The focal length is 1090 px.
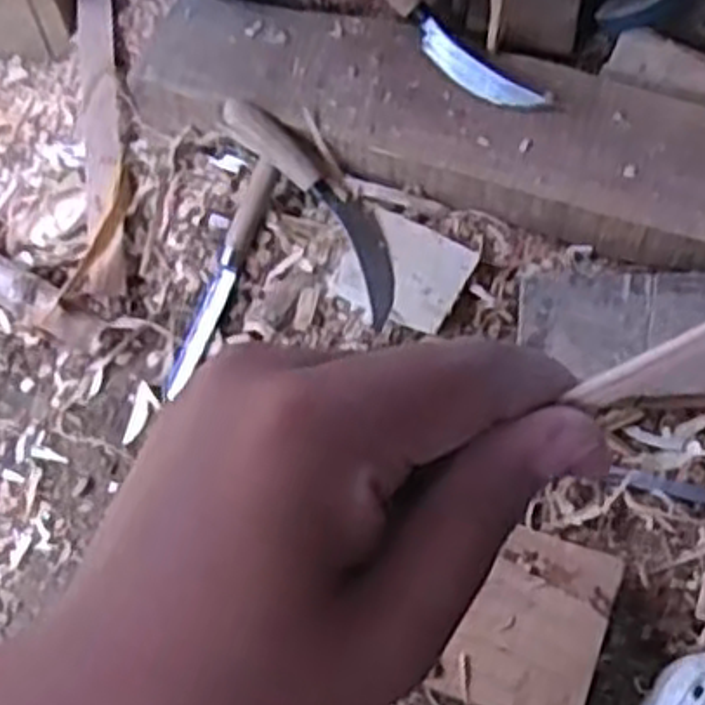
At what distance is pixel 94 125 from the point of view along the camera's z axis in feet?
3.110

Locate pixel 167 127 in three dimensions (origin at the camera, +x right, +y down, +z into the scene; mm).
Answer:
(-152, -186, 921)

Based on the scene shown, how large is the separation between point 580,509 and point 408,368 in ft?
1.944

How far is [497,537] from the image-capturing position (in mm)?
232

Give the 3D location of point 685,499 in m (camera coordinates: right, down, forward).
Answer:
(0.240, 0.106, 0.770)

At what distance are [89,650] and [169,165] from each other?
0.723 m

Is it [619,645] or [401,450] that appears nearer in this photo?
[401,450]

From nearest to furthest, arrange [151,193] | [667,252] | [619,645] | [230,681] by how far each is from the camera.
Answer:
[230,681], [619,645], [667,252], [151,193]

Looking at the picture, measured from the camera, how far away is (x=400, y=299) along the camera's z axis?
81.8 centimetres

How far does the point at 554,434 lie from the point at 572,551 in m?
0.506

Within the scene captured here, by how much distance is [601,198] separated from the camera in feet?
2.658

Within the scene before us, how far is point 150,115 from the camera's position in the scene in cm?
92.6

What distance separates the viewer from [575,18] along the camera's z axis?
913mm

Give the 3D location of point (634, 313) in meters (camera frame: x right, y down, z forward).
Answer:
(0.207, -0.028, 0.788)

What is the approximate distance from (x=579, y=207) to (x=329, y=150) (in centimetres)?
19.9

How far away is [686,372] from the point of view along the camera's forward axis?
29.99 inches

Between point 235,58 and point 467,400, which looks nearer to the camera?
point 467,400

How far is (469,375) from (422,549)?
1.47 inches

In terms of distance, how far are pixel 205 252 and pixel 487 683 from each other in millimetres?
409

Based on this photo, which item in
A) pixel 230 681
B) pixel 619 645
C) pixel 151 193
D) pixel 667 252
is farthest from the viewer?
pixel 151 193

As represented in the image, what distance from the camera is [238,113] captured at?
85.9cm

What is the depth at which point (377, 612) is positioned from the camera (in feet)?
0.723
